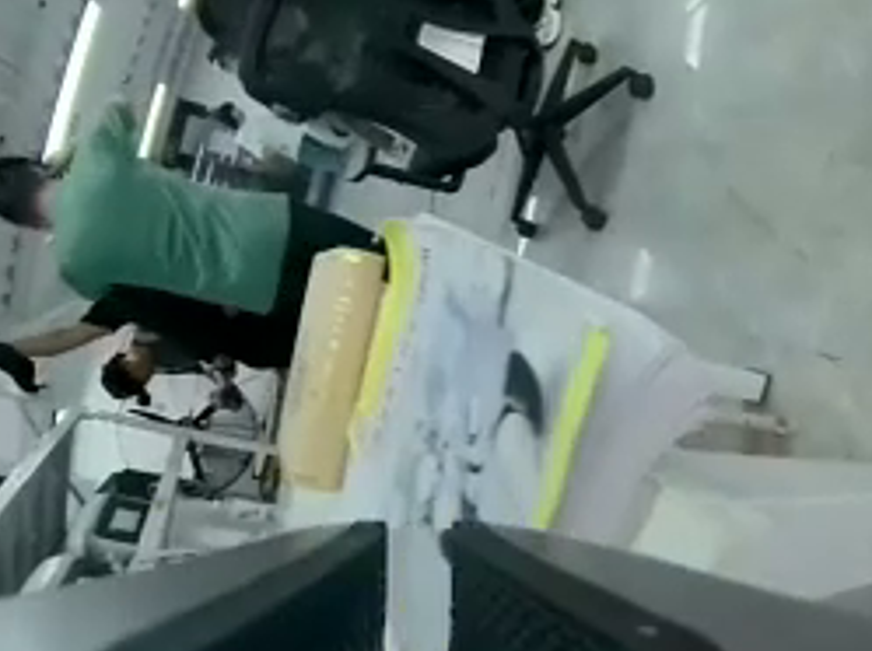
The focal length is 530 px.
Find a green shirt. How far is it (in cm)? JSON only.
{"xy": [131, 222], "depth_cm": 136.8}
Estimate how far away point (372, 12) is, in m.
1.13
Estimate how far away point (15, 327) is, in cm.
368.2
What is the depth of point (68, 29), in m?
3.59
